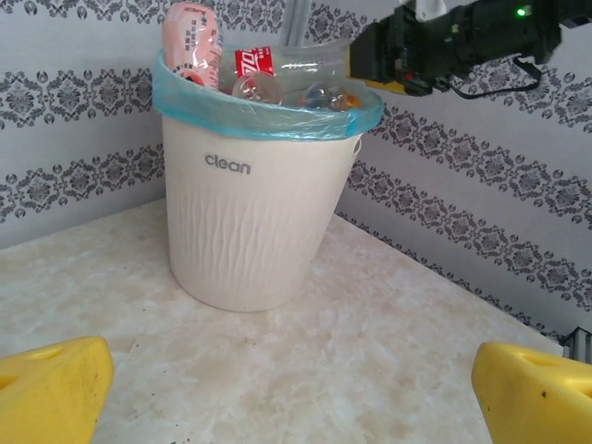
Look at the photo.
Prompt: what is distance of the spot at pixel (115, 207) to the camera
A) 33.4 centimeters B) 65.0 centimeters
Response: B

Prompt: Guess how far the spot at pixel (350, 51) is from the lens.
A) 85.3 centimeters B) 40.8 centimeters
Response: B

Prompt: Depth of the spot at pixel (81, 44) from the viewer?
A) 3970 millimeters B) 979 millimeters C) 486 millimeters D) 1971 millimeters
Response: C

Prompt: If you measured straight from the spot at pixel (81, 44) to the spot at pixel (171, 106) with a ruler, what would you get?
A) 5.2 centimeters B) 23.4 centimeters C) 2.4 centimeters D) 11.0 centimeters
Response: B

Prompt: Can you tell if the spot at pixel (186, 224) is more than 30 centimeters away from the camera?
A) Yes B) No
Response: A

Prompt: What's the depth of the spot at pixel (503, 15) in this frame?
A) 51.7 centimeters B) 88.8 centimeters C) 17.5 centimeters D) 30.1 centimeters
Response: D

